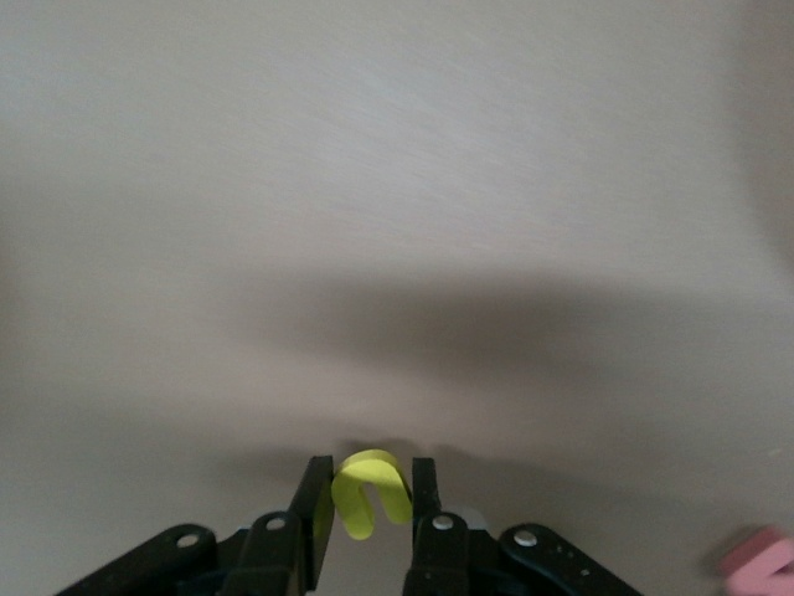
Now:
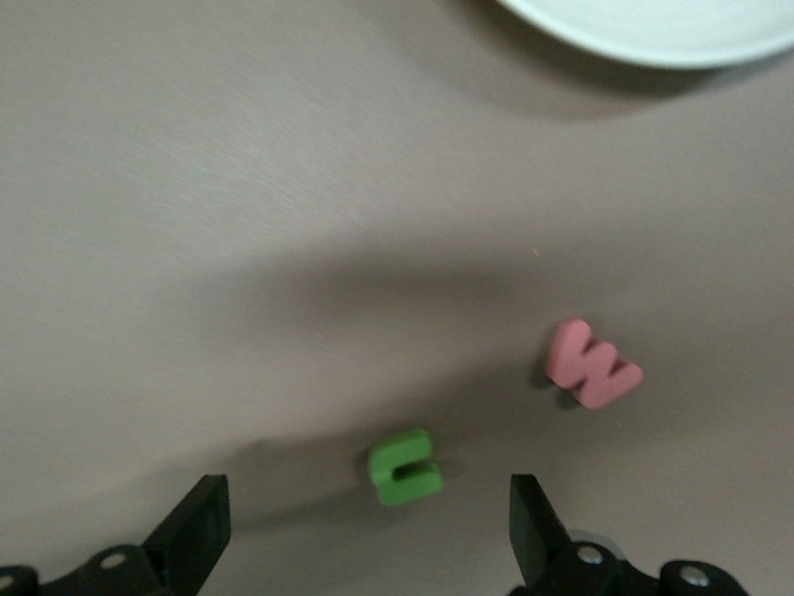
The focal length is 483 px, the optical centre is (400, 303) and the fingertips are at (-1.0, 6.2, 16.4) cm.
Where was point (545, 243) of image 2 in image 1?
[787, 451]
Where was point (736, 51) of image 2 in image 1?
out of view
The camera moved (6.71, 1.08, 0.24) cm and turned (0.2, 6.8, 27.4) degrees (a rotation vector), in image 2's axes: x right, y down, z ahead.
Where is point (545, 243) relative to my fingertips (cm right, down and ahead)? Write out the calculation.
In image 1: (787, 451)
Lens distortion: small
With the camera's turn undone = (787, 451) rotated by (-0.2, -6.8, -27.4) degrees = (724, 275)
Disparity in x = 724 − 545 = 179 px
Pixels from centre = 724 − 400 = 324 px
Depth = (focal length × move right − pixels from centre × move ahead) ÷ disparity = (483 × 6.71 − 324 × 0.24) ÷ 179 = (3240.93 − 77.76) ÷ 179 = 3163.17 ÷ 179 = 17.7 cm
Right of the camera = (x − centre x) × depth ÷ focal length = (545 − 400) × 17.7 ÷ 483 = 5.3 cm
Down from the camera = (y − centre y) × depth ÷ focal length = (243 − 303) × 17.7 ÷ 483 = -2.2 cm
Offset = (right, down, depth) − fingertips = (5.3, -2.2, 17.7) − (-1.0, 6.2, 16.4) = (6.3, -8.4, 1.3) cm
Is that point where the fingertips would close? no
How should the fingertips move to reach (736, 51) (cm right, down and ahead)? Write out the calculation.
In image 1: out of view, so can't triangulate
Estimated depth ≈ 14.9 cm
Right of the camera ≈ 10.5 cm
Down from the camera ≈ -7.9 cm
Offset = (right, down, depth) − fingertips = (10.5, -7.9, 14.9) − (-1.0, 6.2, 16.4) = (11.5, -14.1, -1.5) cm
Is that point where the fingertips would close? no
